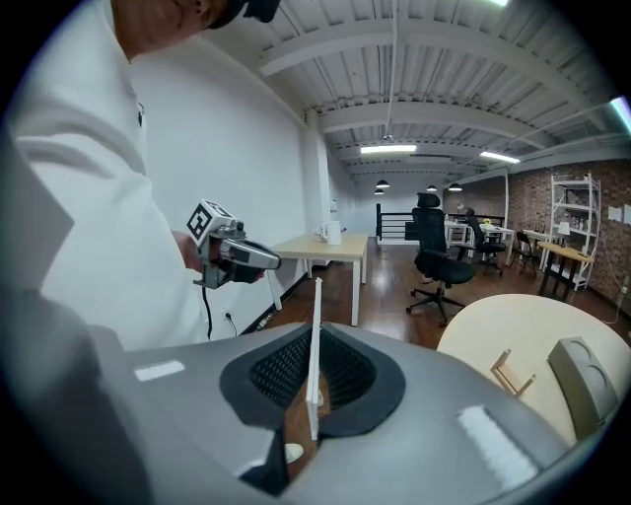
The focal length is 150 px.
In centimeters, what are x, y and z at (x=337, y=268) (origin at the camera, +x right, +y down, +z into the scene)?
(39.0, 34.0, 280.1)

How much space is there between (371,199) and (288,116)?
4.626m

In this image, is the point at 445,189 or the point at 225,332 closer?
the point at 225,332

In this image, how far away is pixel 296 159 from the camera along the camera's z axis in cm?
203.7

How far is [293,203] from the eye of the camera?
6.660 ft

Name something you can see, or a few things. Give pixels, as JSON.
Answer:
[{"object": "small wooden card holder", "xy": [509, 376]}, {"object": "grey box", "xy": [582, 380]}]

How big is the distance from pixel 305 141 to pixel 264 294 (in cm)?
243.8

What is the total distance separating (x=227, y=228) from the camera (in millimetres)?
252

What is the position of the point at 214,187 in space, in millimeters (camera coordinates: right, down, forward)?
(-768, -471, 935)

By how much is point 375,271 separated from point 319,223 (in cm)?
129.3

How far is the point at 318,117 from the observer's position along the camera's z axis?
2190mm

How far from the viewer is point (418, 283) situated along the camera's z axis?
6.459ft

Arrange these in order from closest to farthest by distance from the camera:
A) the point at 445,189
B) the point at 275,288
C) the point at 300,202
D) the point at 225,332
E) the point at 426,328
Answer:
the point at 225,332 → the point at 426,328 → the point at 275,288 → the point at 300,202 → the point at 445,189

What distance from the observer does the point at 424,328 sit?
45.34 inches

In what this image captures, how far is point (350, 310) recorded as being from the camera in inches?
63.12

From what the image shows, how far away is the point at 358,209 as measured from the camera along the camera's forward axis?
18.992 feet

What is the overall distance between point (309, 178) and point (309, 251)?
1597 millimetres
